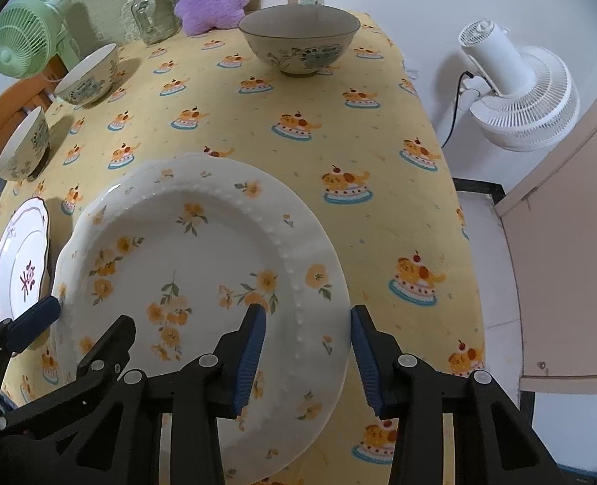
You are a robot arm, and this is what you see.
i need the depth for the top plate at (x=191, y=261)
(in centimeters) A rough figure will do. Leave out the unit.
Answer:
16
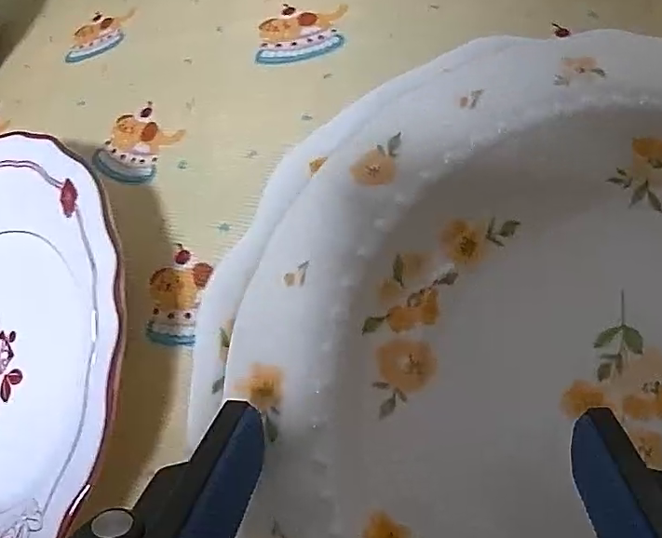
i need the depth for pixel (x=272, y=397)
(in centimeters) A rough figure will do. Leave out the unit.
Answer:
13
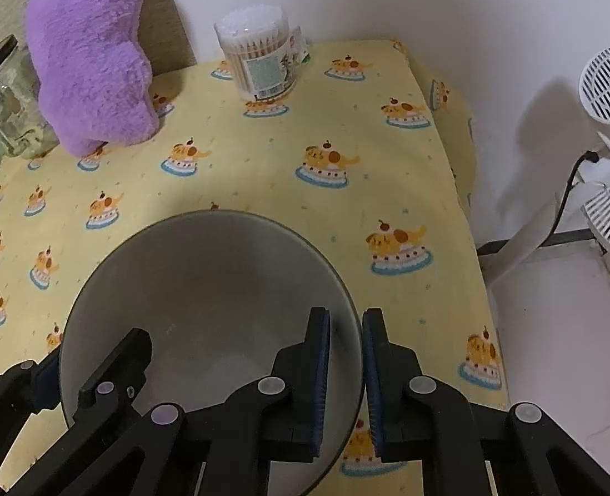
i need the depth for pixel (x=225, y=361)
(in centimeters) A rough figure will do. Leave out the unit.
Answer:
16
